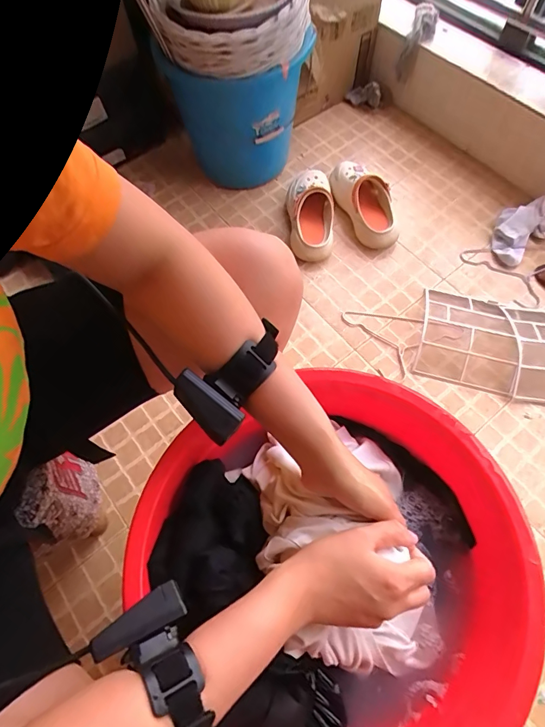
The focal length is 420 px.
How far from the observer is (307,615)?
34.5 cm

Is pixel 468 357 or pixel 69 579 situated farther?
pixel 468 357

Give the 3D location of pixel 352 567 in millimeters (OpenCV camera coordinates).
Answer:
(68, 173, 355)

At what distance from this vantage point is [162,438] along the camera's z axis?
888 millimetres

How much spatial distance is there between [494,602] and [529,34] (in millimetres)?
1173

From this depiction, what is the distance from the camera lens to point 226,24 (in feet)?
2.601

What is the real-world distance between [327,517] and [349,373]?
16.5 centimetres

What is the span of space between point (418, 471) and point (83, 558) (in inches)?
25.52

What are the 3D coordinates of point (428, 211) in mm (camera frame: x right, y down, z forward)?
(418, -408, 1123)

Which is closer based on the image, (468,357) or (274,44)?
(274,44)

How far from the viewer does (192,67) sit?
0.839 meters

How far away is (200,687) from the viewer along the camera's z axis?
0.283 meters

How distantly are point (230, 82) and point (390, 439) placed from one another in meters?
0.806

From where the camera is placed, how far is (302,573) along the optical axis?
13.51 inches

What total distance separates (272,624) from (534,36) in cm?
127.2

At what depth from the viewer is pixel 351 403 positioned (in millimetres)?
522

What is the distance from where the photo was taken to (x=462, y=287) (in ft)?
3.354

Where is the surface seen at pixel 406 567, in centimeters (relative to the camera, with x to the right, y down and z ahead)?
(11.7, 17.9, 36.7)

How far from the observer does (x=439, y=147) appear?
46.05 inches

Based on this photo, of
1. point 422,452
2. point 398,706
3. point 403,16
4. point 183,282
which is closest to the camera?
point 183,282

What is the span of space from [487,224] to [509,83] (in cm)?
32.8

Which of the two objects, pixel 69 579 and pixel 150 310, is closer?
pixel 150 310

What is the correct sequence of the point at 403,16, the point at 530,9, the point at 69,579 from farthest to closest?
the point at 403,16
the point at 530,9
the point at 69,579
